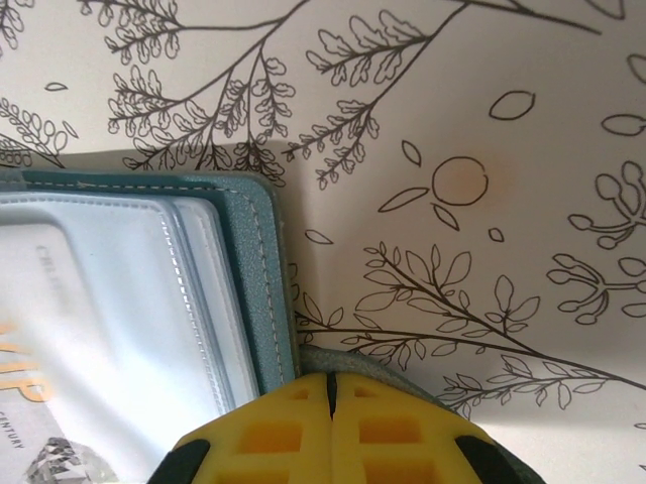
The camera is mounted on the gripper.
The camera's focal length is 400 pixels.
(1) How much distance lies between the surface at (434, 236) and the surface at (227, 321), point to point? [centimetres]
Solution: Around 4.4 centimetres
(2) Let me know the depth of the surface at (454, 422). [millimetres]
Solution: Around 66 millimetres
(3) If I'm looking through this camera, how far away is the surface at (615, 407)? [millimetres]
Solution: Around 79 millimetres
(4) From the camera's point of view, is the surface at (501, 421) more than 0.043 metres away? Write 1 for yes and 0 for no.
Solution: 1
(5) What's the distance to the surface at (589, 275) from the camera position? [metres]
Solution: Around 0.068 metres
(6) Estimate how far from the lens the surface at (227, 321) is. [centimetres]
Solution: Around 8.1 centimetres
